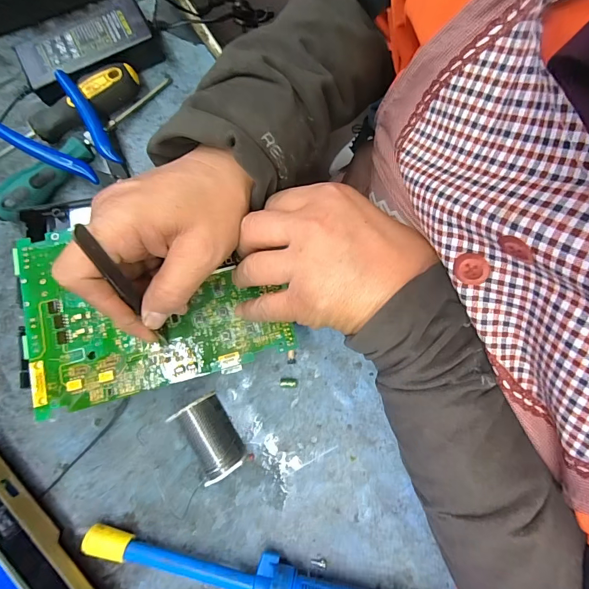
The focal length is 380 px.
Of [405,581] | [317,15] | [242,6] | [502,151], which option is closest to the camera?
[502,151]

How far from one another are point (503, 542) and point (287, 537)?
173mm

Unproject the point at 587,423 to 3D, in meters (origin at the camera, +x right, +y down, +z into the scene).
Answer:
(0.128, 0.056, 0.160)

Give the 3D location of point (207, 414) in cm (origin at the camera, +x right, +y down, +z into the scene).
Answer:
(-6.9, 9.6, 30.7)

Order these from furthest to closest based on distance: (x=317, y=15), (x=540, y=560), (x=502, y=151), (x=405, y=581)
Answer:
1. (x=405, y=581)
2. (x=317, y=15)
3. (x=540, y=560)
4. (x=502, y=151)

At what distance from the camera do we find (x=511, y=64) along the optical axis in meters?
0.17

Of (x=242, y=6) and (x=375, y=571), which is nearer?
(x=375, y=571)

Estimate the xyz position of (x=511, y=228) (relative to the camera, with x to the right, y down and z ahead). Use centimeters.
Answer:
(9.0, -2.7, 15.2)

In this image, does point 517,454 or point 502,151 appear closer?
point 502,151

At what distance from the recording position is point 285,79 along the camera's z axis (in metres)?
0.25

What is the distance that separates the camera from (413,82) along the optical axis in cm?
22.0

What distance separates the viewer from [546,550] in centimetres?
19.4

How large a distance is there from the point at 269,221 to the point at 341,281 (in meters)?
0.06

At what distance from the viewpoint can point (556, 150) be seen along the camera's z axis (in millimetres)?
146

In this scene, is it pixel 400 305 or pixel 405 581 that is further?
pixel 405 581

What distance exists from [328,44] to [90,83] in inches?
9.08

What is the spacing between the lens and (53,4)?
0.40m

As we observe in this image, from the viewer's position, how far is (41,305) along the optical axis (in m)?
0.29

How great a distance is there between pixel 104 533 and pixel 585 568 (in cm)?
32.3

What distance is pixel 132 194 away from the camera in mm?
215

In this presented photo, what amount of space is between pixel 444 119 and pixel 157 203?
164 mm

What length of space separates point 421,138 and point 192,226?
0.465 feet

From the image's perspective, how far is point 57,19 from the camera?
0.41 metres
